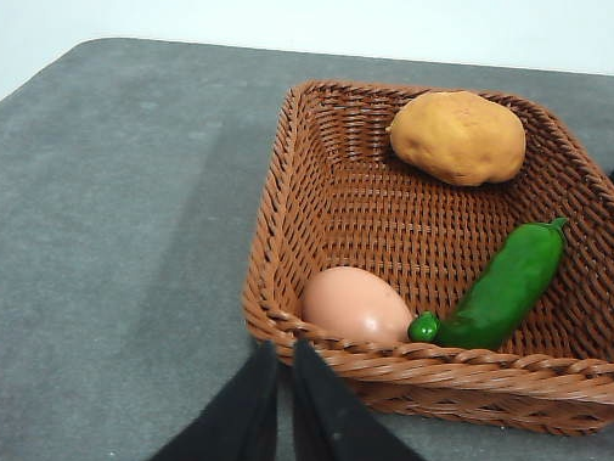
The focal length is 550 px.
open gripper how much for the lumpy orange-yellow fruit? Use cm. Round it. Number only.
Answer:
6
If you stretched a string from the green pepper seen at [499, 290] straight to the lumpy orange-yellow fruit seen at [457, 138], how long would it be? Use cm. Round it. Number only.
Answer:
14
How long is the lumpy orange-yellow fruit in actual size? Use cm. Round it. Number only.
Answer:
9
